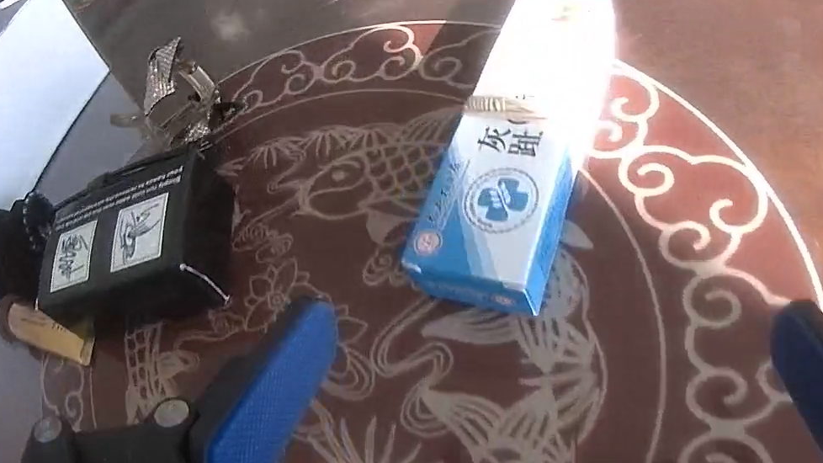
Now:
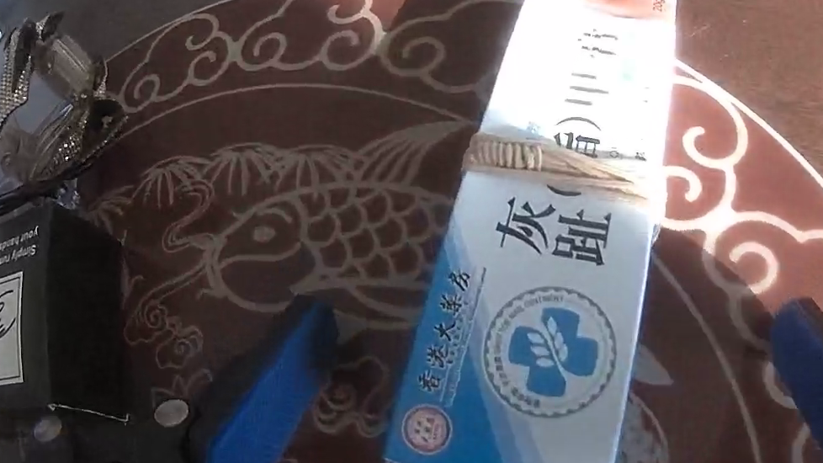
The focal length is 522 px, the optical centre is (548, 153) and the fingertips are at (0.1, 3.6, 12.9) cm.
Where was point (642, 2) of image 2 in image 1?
[579, 20]
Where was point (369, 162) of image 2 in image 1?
[410, 130]
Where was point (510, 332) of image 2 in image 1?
[479, 191]
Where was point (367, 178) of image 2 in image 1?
[409, 139]
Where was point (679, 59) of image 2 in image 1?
[616, 58]
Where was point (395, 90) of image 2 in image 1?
[428, 89]
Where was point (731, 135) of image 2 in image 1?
[646, 101]
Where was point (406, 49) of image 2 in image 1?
[436, 65]
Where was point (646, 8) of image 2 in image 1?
[581, 23]
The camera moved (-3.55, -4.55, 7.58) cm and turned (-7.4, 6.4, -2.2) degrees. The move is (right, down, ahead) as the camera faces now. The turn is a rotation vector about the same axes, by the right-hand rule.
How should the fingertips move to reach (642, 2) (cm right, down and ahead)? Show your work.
Same point in image 1: (579, 20)
Lens distortion: small
Corrected for the turn = (579, 20) rotated by (7.4, -6.4, 2.2) degrees = (527, -54)
Shift in x = 527 - 642 = -115 px
Pixels from centre = 527 - 548 = -21 px
Depth = (focal length × move right - pixels from centre × move ahead) / shift = (522 × (-3.55) - (-21) × 7.58) / (-115) = (-1853.1 - (-159.18)) / (-115) = -1693.92 / (-115) = 14.7 cm
Right of the camera ≈ 2.8 cm
Down from the camera ≈ -4.5 cm
From the fingertips = (right, down, depth) - fingertips = (2.8, -4.5, 14.7) - (0.1, 3.6, 12.9) = (2.7, -8.1, 1.8) cm
Would closing now pinch that exact spot? no
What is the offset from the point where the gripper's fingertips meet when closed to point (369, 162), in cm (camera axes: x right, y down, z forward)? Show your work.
Same point in image 1: (410, 130)
Lens distortion: small
Corrected for the turn = (410, 130) rotated by (7.4, -6.4, 2.2) degrees = (345, 53)
Shift in y = 53 - 162 = -109 px
Pixels from centre = 53 - 153 = -100 px
Depth = (focal length × move down - pixels from centre × move ahead) / shift = (522 × (-4.55) - (-100) × 7.58) / (-109) = (-2375.1 - (-758)) / (-109) = -1617.1 / (-109) = 14.8 cm
Right of the camera ≈ -5.4 cm
Down from the camera ≈ 0.2 cm
From the fingertips = (right, down, depth) - fingertips = (-5.4, 0.2, 14.8) - (0.1, 3.6, 12.9) = (-5.5, -3.4, 1.9) cm
Would closing now pinch that exact spot? no
